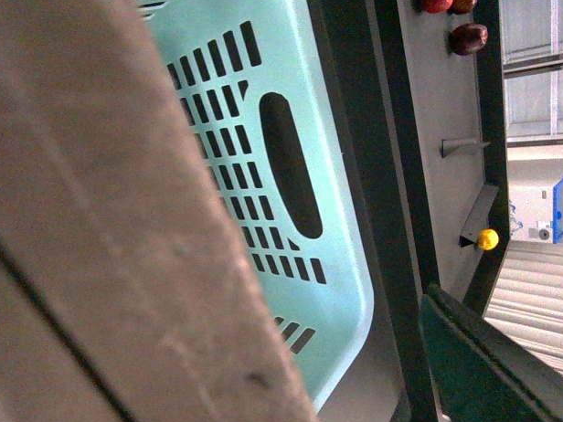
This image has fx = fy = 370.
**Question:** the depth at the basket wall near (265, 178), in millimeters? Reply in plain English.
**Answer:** Seen from the camera, the basket wall near (265, 178) lies at a depth of 315mm.

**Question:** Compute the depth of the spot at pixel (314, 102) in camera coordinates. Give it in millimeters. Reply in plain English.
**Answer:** The depth of the spot at pixel (314, 102) is 244mm.

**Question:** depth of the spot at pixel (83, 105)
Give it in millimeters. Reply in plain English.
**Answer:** In this image, the depth of the spot at pixel (83, 105) is roughly 75mm.

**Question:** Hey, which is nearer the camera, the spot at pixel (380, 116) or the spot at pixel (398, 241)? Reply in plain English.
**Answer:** Measured from the camera, the closer of the spot at pixel (380, 116) and the spot at pixel (398, 241) is the spot at pixel (380, 116).

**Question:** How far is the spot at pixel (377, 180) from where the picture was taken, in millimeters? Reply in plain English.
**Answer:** From the lens, the spot at pixel (377, 180) is about 616mm away.

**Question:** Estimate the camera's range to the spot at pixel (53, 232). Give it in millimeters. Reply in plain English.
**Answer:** In camera coordinates, the spot at pixel (53, 232) has a depth of 72mm.

